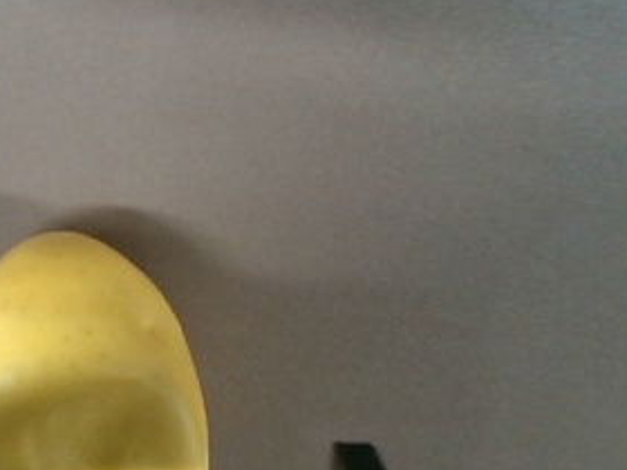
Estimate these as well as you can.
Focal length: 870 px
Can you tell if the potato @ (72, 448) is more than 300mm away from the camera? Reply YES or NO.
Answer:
NO
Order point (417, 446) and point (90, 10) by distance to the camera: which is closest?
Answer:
point (90, 10)
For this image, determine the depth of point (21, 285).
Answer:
150mm
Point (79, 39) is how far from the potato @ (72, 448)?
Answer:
78mm
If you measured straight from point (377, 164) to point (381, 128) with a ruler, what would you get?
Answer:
8mm
